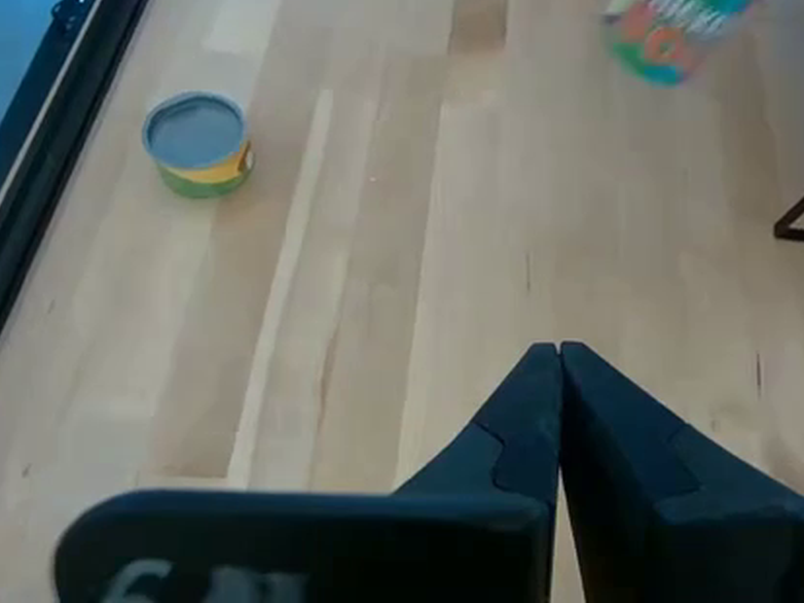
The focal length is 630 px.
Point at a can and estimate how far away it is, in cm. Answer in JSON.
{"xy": [197, 142], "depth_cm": 41.6}
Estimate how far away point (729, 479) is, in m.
0.061
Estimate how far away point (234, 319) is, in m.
0.394
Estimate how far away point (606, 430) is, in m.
0.073
